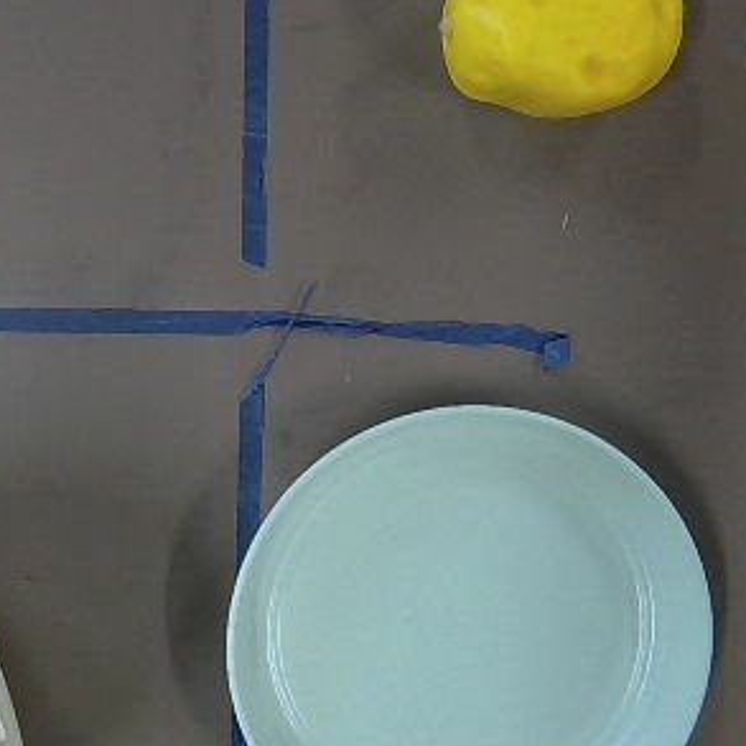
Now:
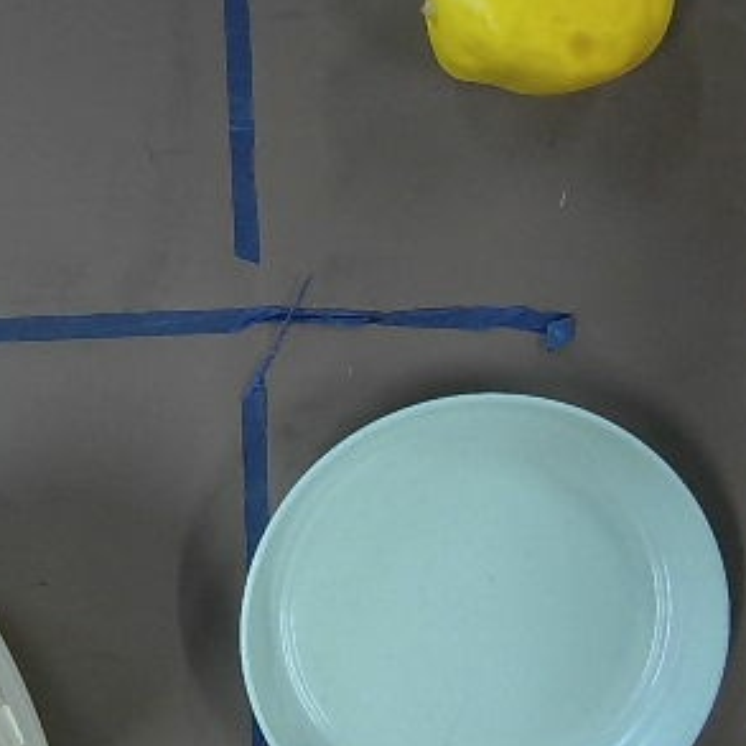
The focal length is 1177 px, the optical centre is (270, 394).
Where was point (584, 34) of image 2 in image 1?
[595, 57]
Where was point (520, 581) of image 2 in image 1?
[507, 597]
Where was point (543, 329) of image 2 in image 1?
[540, 348]
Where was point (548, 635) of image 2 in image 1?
[532, 653]
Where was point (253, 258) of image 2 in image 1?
[259, 262]
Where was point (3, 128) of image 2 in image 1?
[21, 121]
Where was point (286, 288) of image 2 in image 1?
[290, 294]
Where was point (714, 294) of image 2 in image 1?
[708, 322]
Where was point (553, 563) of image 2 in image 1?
[540, 581]
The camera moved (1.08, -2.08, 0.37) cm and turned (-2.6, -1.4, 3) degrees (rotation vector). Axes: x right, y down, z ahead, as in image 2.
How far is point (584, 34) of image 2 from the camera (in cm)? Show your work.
Match in image 1: (595, 57)
Lens distortion: small
Corrected for the turn = (595, 57) rotated by (2.6, 1.4, -3) degrees = (611, -22)
Disparity in y = -22 − 34 = -56 px
Pixels from centre = -22 − 394 = -416 px
Depth = (focal length × move down − pixels from centre × move ahead) ÷ disparity = (1177 × (-2.08) − (-416) × 0.37) ÷ (-56) = (-2448.16 − (-153.92)) ÷ (-56) = -2294.24 ÷ (-56) = 41.0 cm
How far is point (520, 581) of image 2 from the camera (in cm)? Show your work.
Match in image 1: (507, 597)
Lens distortion: small
Corrected for the turn = (507, 597) rotated by (2.6, 1.4, -3) degrees = (544, 530)
Disparity in y = 530 − 581 = -51 px
Pixels from centre = 530 − 394 = 136 px
Depth = (focal length × move down − pixels from centre × move ahead) ÷ disparity = (1177 × (-2.08) − 136 × 0.37) ÷ (-51) = (-2448.16 − 50.32) ÷ (-51) = -2498.48 ÷ (-51) = 49.0 cm
